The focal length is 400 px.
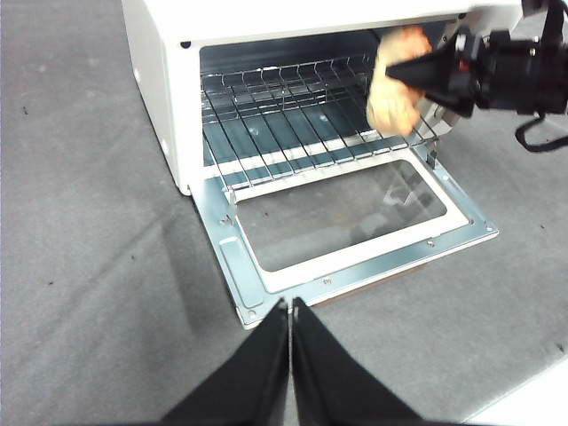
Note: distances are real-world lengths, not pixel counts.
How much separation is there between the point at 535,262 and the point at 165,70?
0.439 metres

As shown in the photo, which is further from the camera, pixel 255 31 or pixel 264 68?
pixel 264 68

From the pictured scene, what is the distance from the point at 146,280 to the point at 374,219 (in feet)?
0.833

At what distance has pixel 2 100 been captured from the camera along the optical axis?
19.02 inches

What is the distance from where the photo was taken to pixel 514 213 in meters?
0.506

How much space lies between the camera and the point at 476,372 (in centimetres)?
37.6

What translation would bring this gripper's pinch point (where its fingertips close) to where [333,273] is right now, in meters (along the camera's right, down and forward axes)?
(0.038, 0.025, 0.243)

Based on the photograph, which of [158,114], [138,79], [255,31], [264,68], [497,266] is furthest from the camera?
[264,68]

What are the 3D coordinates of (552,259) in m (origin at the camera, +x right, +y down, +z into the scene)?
(0.304, 0.054, 0.471)

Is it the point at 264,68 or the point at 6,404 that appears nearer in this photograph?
the point at 6,404

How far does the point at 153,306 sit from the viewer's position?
1.196 feet

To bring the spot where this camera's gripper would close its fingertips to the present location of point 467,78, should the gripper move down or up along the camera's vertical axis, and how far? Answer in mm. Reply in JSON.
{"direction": "up", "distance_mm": 148}

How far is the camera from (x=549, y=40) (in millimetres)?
321

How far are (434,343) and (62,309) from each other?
13.35 inches

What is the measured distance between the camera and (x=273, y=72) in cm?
55.0

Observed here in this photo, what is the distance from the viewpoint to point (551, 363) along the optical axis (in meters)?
0.393

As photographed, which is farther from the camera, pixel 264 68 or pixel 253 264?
pixel 264 68

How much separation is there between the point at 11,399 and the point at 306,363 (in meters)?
0.328

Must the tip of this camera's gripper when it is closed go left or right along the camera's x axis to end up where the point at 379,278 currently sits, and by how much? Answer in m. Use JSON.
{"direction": "right", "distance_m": 0.080}

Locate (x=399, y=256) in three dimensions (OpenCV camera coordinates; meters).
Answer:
(0.105, 0.041, 0.388)

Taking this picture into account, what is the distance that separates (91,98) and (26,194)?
0.522 ft

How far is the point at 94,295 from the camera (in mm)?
362

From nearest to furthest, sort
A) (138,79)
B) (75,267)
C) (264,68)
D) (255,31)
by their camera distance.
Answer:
(255,31), (75,267), (138,79), (264,68)

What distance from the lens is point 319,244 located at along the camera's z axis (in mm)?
433

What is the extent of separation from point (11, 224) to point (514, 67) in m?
0.477

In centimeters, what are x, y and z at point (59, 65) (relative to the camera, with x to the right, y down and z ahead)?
(-30.6, -19.6, 53.5)

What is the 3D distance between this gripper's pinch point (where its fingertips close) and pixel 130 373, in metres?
0.264
